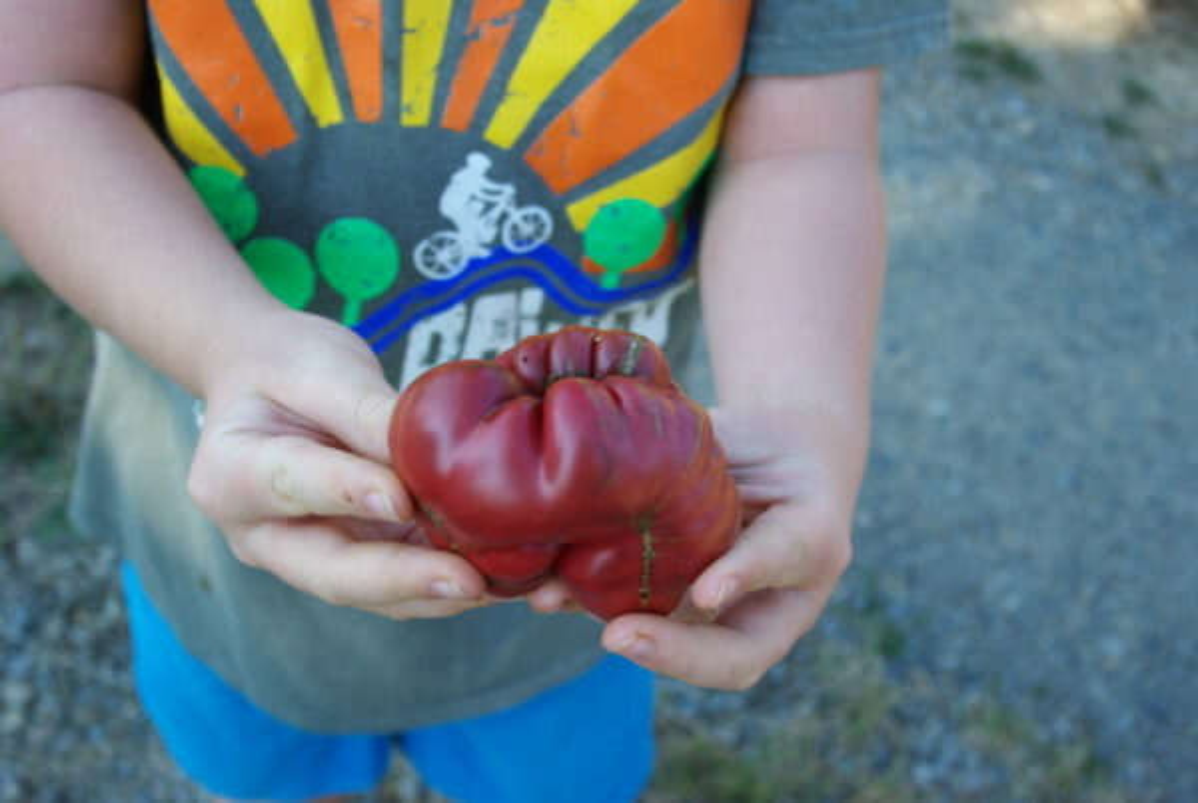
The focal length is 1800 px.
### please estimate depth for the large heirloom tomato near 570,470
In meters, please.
0.513 meters

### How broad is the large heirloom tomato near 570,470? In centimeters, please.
10.5 centimeters

